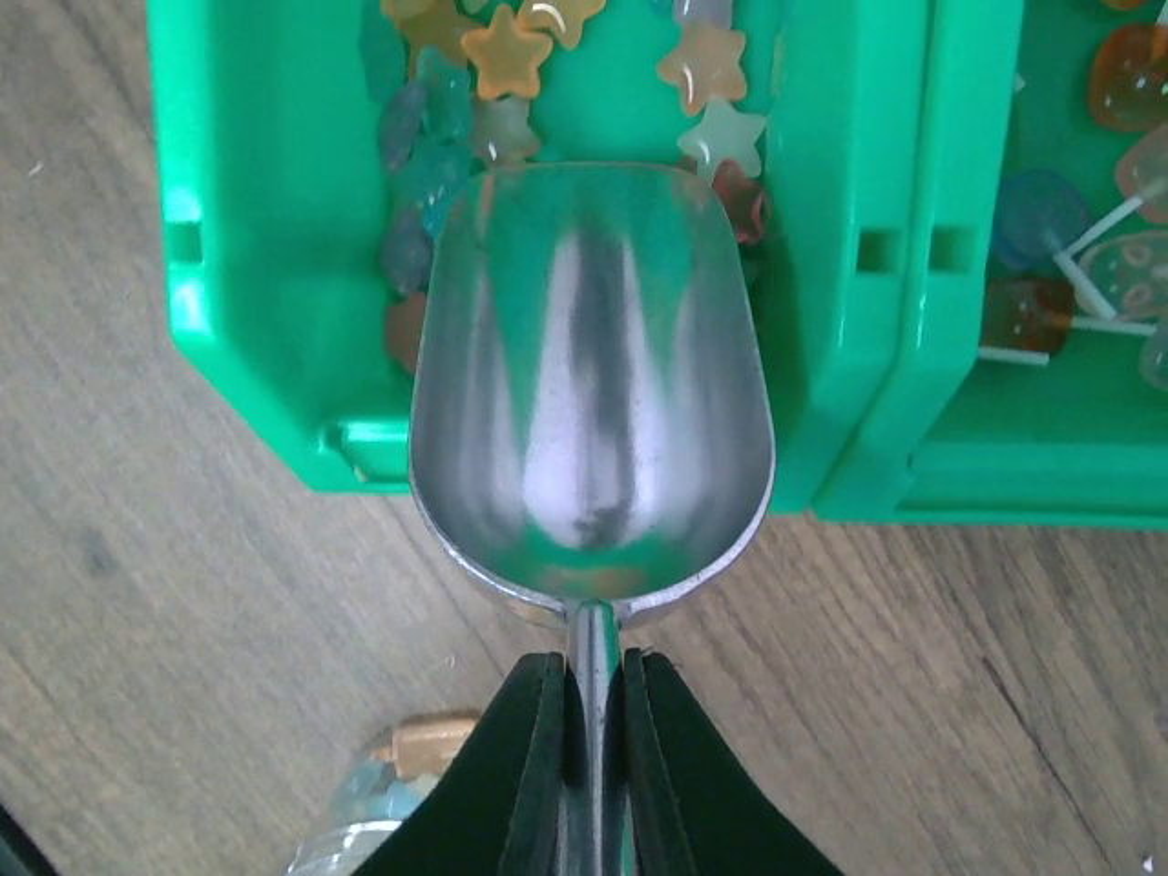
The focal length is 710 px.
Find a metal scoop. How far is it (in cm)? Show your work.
Position in the image: (594, 437)
Opposite edges: (426, 520), (760, 520)
Apparent span = 760 - 426 = 334 px
Real span ≈ 4.9 cm
Depth = focal length · real span / apparent span = 710 · 4.9 / 334 = 10.4 cm
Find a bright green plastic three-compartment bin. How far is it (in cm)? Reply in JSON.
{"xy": [882, 95], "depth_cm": 10.5}
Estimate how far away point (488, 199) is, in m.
0.14
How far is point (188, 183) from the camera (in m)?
0.12
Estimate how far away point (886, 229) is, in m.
0.11
